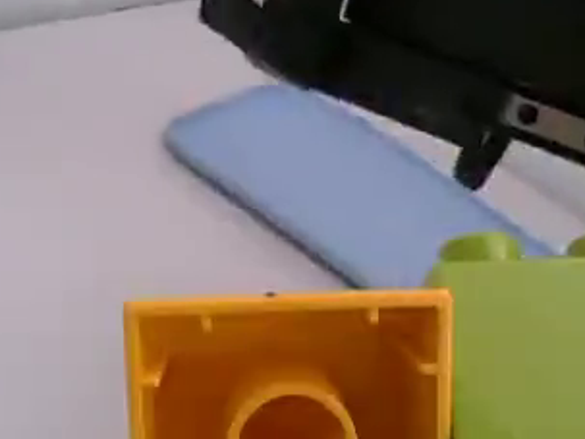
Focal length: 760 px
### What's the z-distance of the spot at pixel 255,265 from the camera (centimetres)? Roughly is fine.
54 centimetres

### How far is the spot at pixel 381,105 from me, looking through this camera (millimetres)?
220 millimetres

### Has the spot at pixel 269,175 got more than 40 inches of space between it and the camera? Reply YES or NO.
NO

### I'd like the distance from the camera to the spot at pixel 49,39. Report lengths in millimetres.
665 millimetres

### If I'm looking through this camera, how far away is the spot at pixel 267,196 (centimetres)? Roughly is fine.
61 centimetres

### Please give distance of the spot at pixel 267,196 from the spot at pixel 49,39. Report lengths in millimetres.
242 millimetres

